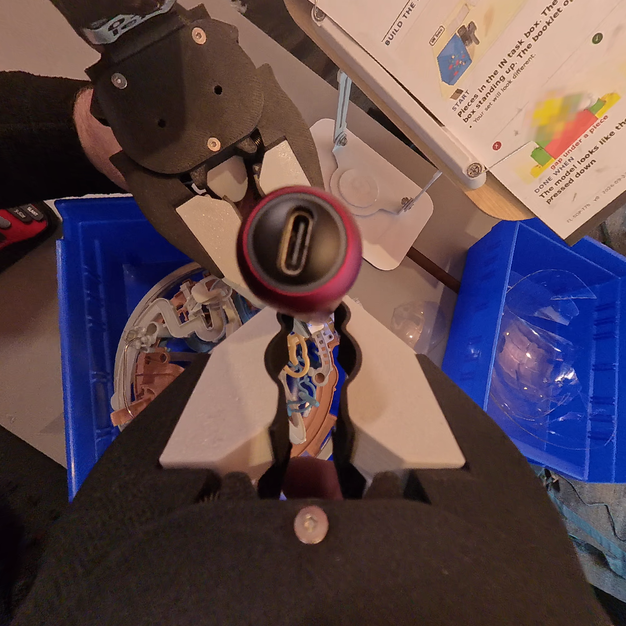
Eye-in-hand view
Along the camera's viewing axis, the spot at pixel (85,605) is 0.039 meters out.
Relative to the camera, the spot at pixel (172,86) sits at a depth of 0.135 meters.
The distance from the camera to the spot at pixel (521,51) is 0.235 meters.
